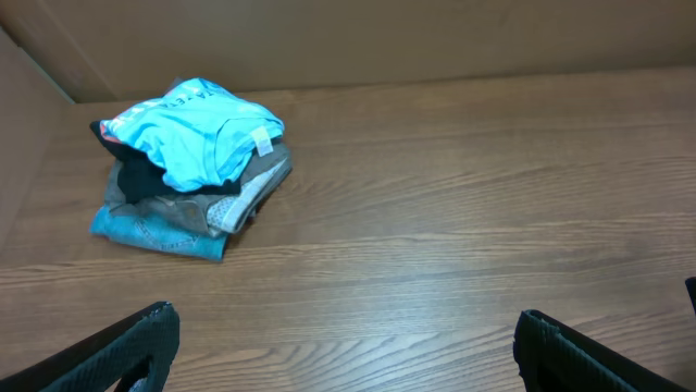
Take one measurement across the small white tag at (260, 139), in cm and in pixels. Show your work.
True size ≈ 4.3 cm
Opposite edges: (257, 129), (266, 153)
Size in the image = √((266 - 257)² + (153 - 129)²) = 26 px
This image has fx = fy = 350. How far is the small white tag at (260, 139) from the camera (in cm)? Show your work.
Depth = focal length × true size / size in the image = 350 × 4.3 / 26 = 57.9 cm
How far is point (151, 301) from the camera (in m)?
0.553
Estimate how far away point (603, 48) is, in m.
0.768
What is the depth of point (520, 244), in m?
0.605
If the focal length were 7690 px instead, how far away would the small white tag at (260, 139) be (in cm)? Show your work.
Depth = focal length × true size / size in the image = 7690 × 4.3 / 26 = 1271.8 cm
